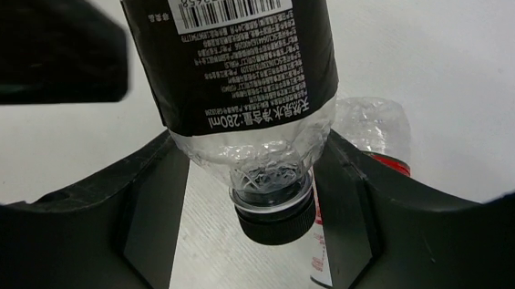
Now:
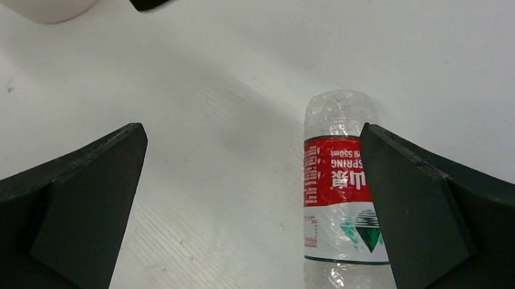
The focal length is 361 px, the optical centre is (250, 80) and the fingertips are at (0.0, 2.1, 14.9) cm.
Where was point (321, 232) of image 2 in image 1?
[326, 255]
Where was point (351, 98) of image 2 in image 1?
[379, 106]
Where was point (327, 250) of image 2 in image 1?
[328, 275]
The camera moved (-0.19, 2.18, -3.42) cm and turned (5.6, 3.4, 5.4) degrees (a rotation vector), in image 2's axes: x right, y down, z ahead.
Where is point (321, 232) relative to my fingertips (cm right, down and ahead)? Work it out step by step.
In image 1: (326, 255)
Lens distortion: small
Corrected for the turn = (326, 255) rotated by (-5.6, -3.4, -5.4) degrees = (326, 291)
Disparity in y = 291 - 232 = 59 px
Pixels from centre = 291 - 80 = 211 px
Depth = (focal length * move down - pixels from centre * move ahead) / disparity = (361 * 2.18 - 211 * (-3.42)) / 59 = (786.98 - (-721.62)) / 59 = 1508.6 / 59 = 25.6 cm
Right of the camera = (x - centre x) * depth / focal length = (321 - 250) * 25.6 / 361 = 5.0 cm
Down from the camera = (y - centre y) * depth / focal length = (232 - 80) * 25.6 / 361 = 10.8 cm
From the fingertips = (right, down, depth) - fingertips = (5.0, 10.8, 25.6) - (0.0, 2.1, 14.9) = (5.0, 8.7, 10.7) cm
Between the fingers? no
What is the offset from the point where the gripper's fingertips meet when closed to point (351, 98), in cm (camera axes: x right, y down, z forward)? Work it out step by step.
In image 1: (379, 106)
Lens distortion: small
Corrected for the turn = (379, 106) rotated by (-5.6, -3.4, -5.4) degrees = (360, 130)
Disparity in y = 130 - 98 = 32 px
Pixels from centre = 130 - 80 = 50 px
Depth = (focal length * move down - pixels from centre * move ahead) / disparity = (361 * 2.18 - 50 * (-3.42)) / 32 = (786.98 - (-171)) / 32 = 957.98 / 32 = 29.9 cm
Right of the camera = (x - centre x) * depth / focal length = (351 - 250) * 29.9 / 361 = 8.4 cm
Down from the camera = (y - centre y) * depth / focal length = (98 - 80) * 29.9 / 361 = 1.5 cm
From the fingertips = (right, down, depth) - fingertips = (8.4, 1.5, 29.9) - (0.0, 2.1, 14.9) = (8.4, -0.6, 15.0) cm
Between the fingers? no
